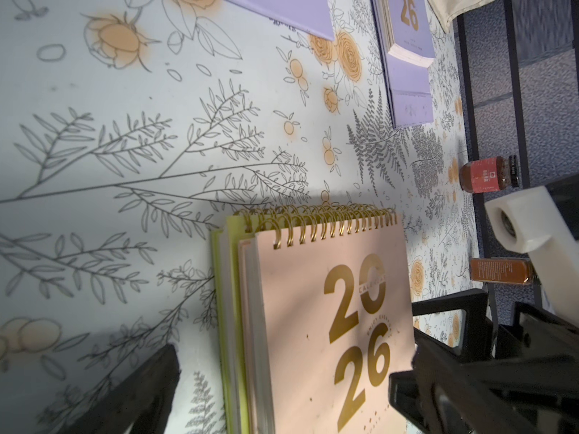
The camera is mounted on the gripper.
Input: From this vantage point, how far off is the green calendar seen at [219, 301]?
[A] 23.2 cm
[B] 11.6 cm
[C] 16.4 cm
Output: B
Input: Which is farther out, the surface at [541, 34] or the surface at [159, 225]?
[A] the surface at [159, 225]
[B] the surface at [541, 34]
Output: B
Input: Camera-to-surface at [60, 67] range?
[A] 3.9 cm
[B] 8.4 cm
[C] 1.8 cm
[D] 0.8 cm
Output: B
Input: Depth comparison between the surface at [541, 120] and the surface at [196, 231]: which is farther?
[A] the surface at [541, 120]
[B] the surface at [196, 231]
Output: A
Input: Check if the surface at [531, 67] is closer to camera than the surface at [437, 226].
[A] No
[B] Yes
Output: A
